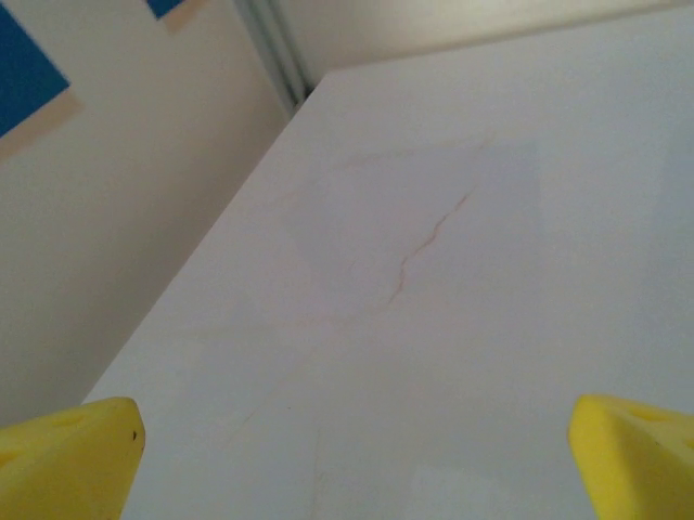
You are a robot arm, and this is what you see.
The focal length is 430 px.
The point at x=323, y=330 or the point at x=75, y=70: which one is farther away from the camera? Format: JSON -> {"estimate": "point at x=75, y=70"}
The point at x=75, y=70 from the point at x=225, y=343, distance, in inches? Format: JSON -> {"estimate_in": 9.4}
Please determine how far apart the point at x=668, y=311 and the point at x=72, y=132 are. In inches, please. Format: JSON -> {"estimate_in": 15.3}
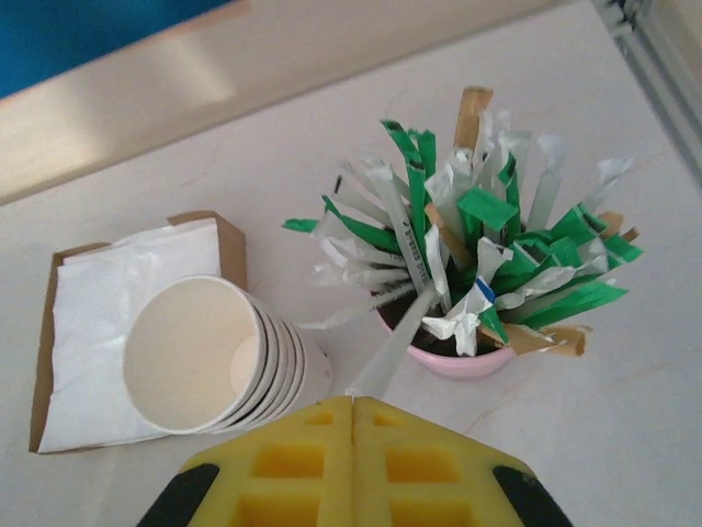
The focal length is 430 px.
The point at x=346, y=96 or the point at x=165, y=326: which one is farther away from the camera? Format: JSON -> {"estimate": "point at x=346, y=96"}
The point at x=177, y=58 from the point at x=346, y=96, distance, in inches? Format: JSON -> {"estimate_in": 7.4}
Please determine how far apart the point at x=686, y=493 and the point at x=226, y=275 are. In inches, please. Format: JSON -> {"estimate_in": 16.2}
